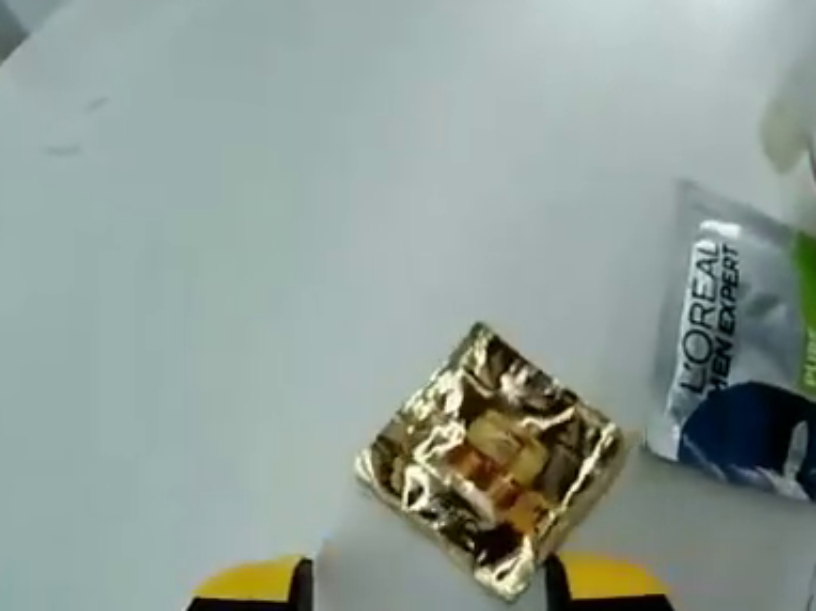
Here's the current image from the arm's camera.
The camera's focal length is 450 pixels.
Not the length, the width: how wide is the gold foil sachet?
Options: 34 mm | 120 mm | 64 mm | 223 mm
64 mm
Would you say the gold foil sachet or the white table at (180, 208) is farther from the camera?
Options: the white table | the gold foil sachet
the white table
